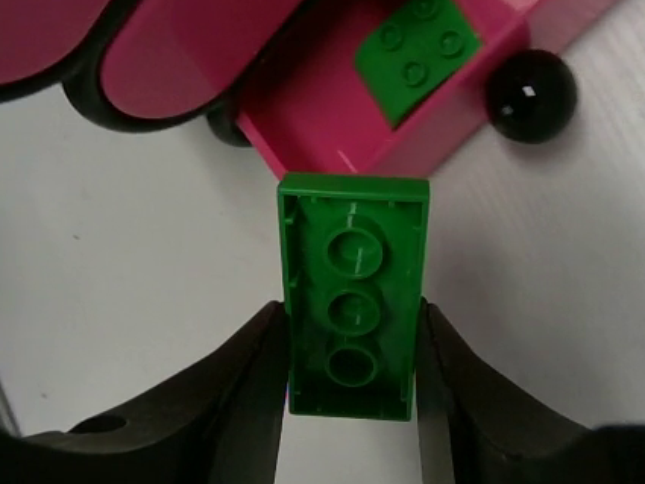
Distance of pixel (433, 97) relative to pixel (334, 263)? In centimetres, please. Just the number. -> 7.7
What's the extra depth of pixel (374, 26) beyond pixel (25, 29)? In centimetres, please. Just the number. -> 9.4
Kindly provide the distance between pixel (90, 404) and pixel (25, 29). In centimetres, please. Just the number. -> 26.8
